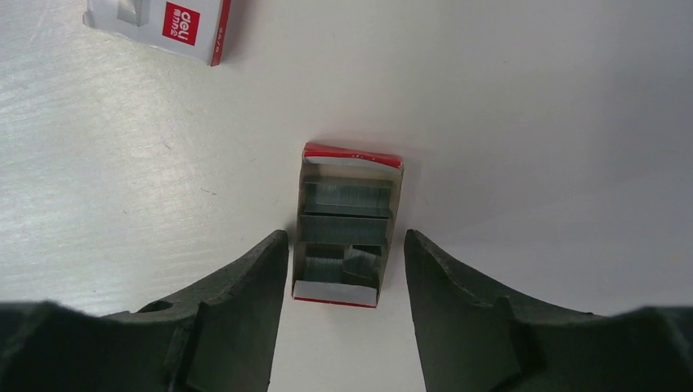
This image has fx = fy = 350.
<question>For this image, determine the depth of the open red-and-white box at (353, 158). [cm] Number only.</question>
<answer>13.1</answer>
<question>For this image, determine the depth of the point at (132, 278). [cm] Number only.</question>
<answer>16.0</answer>
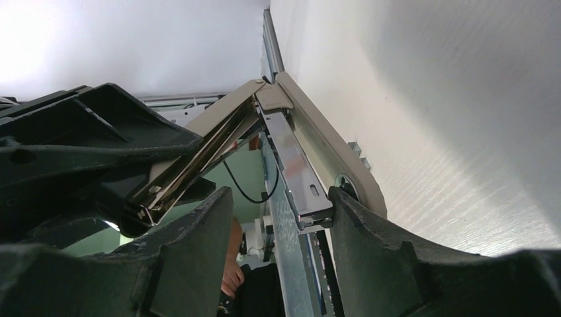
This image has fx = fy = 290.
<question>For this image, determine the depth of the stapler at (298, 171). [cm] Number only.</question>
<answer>14.3</answer>
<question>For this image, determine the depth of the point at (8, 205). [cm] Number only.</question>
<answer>15.0</answer>
